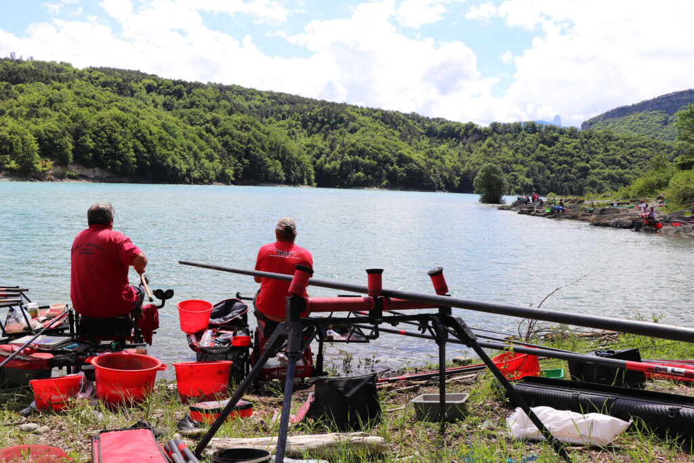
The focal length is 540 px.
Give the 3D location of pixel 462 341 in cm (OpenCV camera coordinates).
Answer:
(68, 65, 316)

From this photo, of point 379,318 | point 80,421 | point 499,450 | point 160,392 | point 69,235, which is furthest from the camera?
point 69,235

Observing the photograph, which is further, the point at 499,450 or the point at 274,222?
the point at 274,222

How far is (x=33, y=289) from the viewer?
42.5 ft

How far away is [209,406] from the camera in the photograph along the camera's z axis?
4875 mm

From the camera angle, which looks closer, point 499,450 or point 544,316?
point 544,316

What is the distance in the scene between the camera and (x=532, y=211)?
64.2m

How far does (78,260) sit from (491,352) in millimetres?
6487

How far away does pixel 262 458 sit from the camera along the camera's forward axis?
317 cm

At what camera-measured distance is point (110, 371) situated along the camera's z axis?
4.74 meters

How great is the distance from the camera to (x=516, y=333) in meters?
10.7

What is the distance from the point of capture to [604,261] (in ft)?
80.3

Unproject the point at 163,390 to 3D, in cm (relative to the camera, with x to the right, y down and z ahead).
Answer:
(-196, 170, 576)

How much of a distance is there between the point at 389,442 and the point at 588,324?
203 centimetres

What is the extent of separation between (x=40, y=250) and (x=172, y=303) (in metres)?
10.9

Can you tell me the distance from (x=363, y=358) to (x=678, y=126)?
6584cm

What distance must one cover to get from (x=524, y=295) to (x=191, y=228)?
860 inches

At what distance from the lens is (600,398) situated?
4168 millimetres

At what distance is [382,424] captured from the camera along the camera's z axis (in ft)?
14.6

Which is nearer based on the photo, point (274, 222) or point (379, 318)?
point (379, 318)

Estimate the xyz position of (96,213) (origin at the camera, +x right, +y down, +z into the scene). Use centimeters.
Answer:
(-264, -19, 567)

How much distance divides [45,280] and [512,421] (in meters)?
13.7

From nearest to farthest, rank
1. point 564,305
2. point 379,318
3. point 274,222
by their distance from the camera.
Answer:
1. point 379,318
2. point 564,305
3. point 274,222
